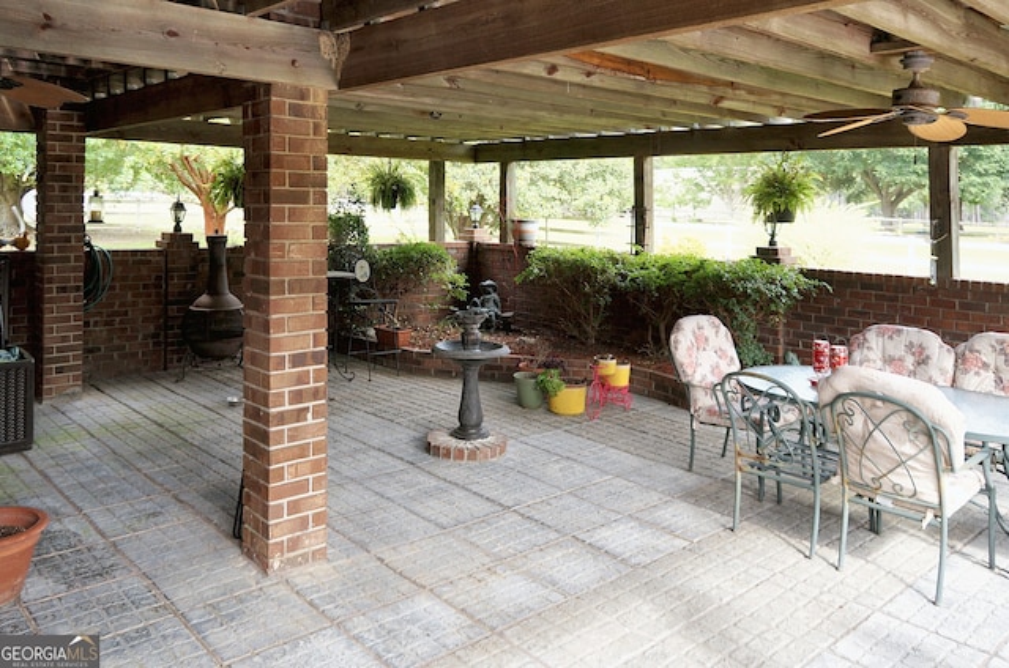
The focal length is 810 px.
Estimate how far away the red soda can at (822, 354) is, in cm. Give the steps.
Edge pixels: (821, 339), (821, 374)
Real span ≈ 19.7 cm
Span in the image = 374 - 339 = 35 px
Distance from the camera = focal length * real span / span in the image = 810 * 19.7 / 35 = 455.9 cm
